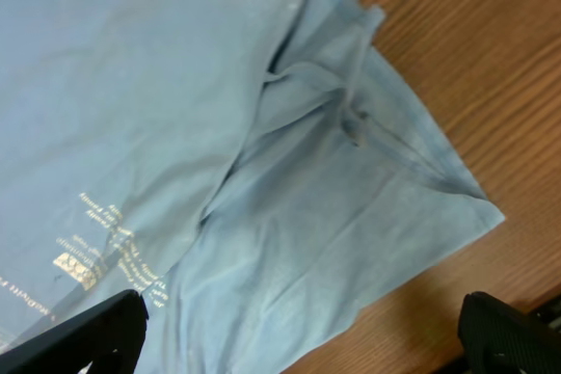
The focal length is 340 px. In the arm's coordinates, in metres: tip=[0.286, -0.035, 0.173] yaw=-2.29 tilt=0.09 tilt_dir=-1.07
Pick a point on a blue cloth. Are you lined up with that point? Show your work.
Blue cloth: at (207, 139)
Going straight down, the gripper lands at: (296, 152)
Gap right in the picture ≈ -0.070 m
Gap up in the picture ≈ 0.010 m
Picture right, in the arm's axes = (cos(yaw), sin(yaw)) = (cos(-2.29), sin(-2.29)) = (-0.659, -0.752)
Picture up, in the arm's axes = (-sin(yaw), cos(yaw)) = (0.752, -0.659)
Move = gap right × picture right + gap up × picture up = -0.070 × (-0.659, -0.752) + 0.010 × (0.752, -0.659) = (0.054, 0.046) m
Goal = tip + move = (0.286, -0.035) + (0.054, 0.046) = (0.340, 0.011) m
Distance to move = √(0.054² + 0.046²) = 0.071 m
Lined up (within 0.02 m)? 0.071 ≥ 0.02, so no
